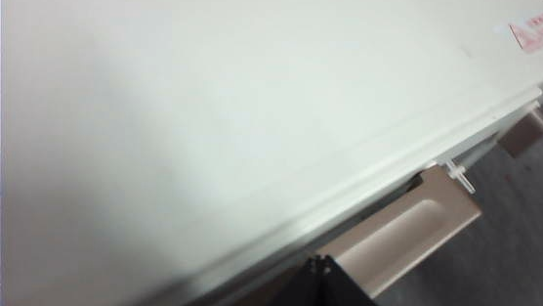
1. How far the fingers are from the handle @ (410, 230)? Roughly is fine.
40 mm
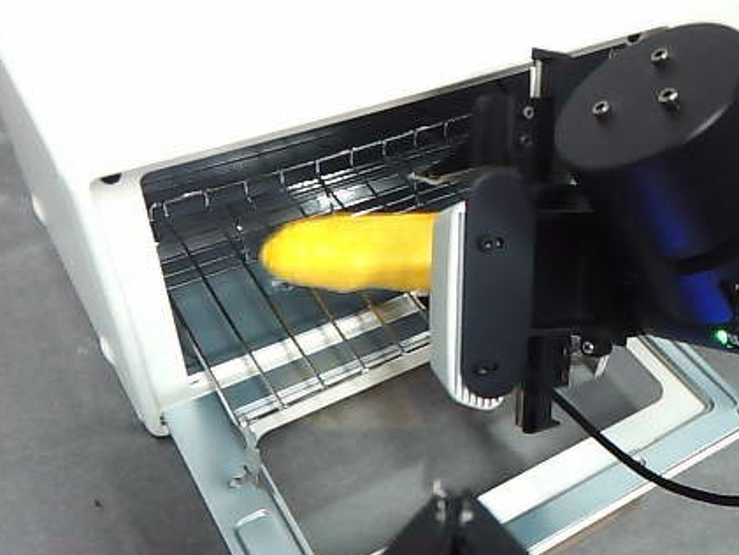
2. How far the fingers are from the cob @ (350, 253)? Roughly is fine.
246 mm
